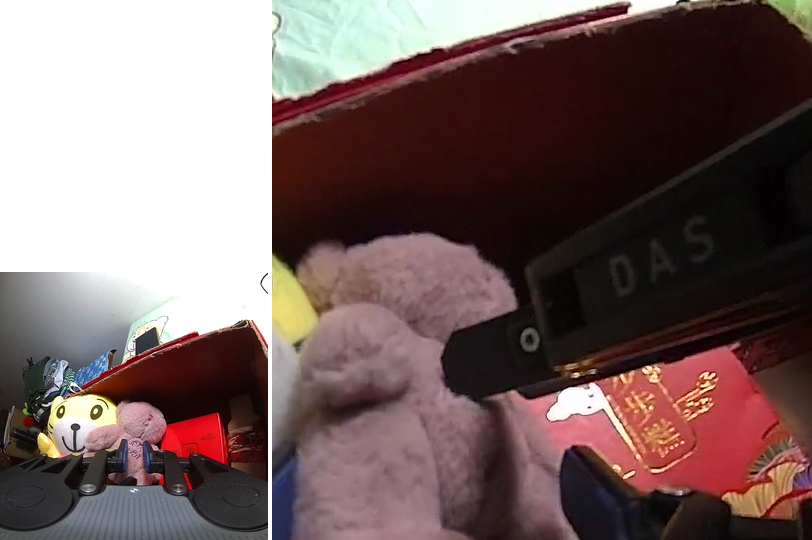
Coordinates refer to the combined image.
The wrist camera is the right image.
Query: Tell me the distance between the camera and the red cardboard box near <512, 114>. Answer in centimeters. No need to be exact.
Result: approximately 22 centimeters
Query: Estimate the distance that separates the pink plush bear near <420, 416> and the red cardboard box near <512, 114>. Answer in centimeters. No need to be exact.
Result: approximately 11 centimeters
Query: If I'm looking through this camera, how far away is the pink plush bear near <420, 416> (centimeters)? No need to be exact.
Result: approximately 15 centimeters
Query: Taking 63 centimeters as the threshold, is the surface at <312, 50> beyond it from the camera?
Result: no
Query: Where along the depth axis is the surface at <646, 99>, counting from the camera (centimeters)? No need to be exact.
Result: approximately 24 centimeters
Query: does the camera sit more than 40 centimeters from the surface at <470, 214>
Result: no
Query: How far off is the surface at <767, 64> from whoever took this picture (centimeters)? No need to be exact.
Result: approximately 24 centimeters
